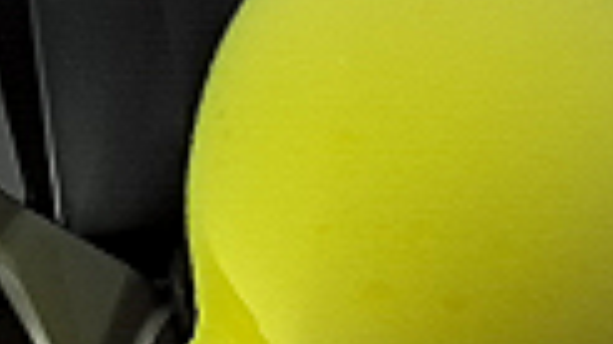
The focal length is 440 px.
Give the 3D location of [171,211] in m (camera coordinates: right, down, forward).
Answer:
(-0.104, 0.031, 0.326)

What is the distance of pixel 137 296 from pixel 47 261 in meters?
0.06

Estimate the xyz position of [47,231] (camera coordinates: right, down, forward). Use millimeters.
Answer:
(-139, 32, 220)

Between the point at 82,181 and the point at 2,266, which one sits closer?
the point at 2,266

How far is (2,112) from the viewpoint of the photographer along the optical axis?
0.35 meters

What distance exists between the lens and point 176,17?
0.29 meters

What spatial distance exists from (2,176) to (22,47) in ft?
0.38

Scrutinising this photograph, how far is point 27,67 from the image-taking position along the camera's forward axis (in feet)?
1.19

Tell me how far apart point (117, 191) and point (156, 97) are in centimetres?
9.1

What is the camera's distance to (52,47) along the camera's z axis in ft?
1.19

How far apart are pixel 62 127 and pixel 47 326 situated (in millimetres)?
215

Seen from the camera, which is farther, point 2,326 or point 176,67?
point 176,67

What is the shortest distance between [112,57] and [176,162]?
0.336 feet

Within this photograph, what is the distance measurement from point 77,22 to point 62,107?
0.07 meters

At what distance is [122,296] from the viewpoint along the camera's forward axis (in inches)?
9.51

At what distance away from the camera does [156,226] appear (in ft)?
1.10

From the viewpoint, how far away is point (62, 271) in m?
0.22

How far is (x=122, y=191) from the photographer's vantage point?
34.6cm

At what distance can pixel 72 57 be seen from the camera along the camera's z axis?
13.92 inches

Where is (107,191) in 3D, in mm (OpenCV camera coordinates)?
(-169, 17, 353)

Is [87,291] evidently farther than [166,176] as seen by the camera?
No
